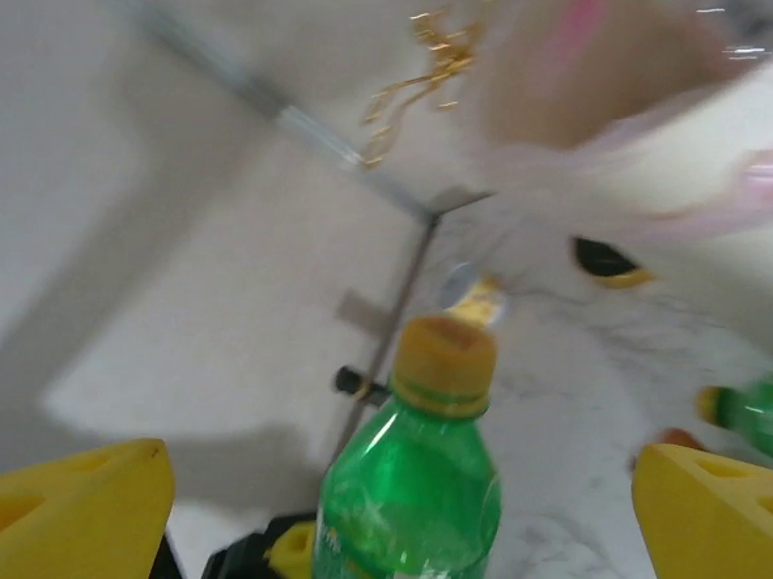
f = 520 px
| the whitish-pink bin at (662, 123) left/right of gripper | right |
| the whitish-pink bin at (662, 123) ahead of fingertips along the tool axis | 11.6 cm |
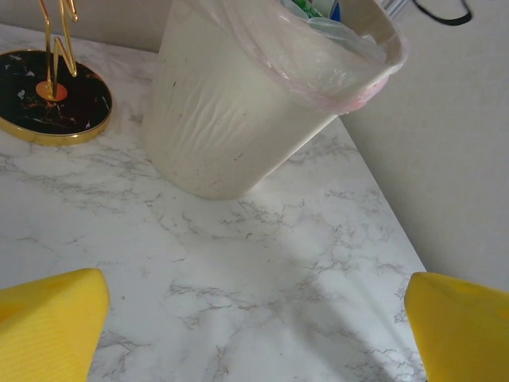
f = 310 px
| the bin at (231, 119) left/right of gripper | left |
| the bin ahead of fingertips along the tool axis | 25.6 cm |
